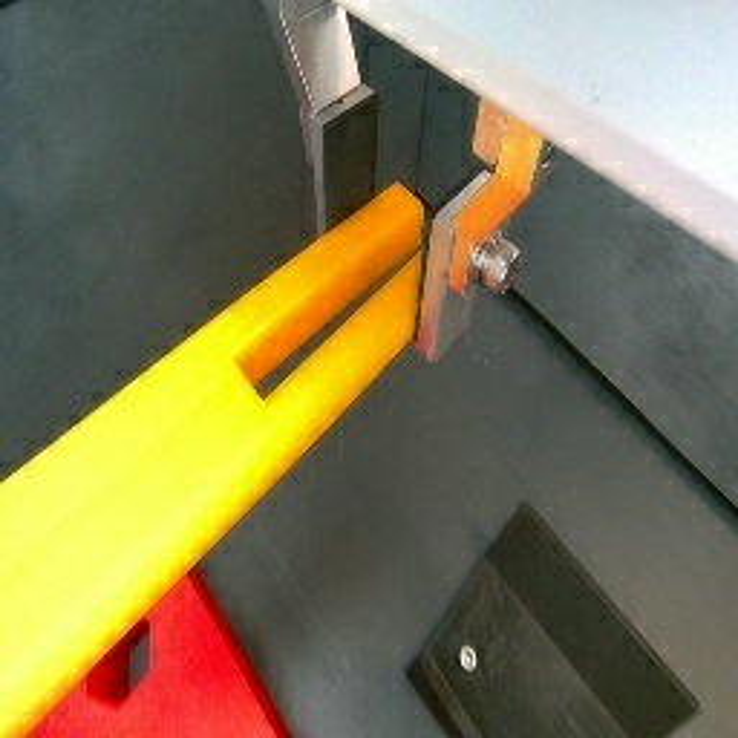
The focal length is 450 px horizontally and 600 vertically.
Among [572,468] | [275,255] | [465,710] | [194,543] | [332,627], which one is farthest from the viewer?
[275,255]

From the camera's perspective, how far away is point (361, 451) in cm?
33.5

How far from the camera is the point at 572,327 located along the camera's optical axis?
0.361 metres

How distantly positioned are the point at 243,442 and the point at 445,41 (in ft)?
0.249

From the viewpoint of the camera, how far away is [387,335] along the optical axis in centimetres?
13.8

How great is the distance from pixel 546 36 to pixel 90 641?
0.371 ft

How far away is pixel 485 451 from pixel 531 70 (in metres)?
0.287

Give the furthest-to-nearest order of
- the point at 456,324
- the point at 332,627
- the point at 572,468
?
the point at 572,468 → the point at 332,627 → the point at 456,324

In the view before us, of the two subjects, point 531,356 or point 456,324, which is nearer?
point 456,324

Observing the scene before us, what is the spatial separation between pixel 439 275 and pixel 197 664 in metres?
0.207

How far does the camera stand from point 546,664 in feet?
0.908

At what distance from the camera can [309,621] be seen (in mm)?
291

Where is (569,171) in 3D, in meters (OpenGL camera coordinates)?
(0.165, 0.119, -0.355)

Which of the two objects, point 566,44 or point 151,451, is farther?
point 151,451

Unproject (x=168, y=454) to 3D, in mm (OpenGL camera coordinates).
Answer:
(-44, -14, -103)

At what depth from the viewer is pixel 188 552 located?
9.8 cm

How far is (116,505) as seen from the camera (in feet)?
0.313

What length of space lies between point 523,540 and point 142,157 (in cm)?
31.4

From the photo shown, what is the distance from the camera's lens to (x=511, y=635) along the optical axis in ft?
0.928

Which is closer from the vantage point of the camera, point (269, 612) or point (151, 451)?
point (151, 451)

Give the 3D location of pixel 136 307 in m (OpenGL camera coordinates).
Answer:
(-0.156, 0.034, -0.312)

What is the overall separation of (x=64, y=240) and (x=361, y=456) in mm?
224

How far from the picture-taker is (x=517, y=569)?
0.289 meters
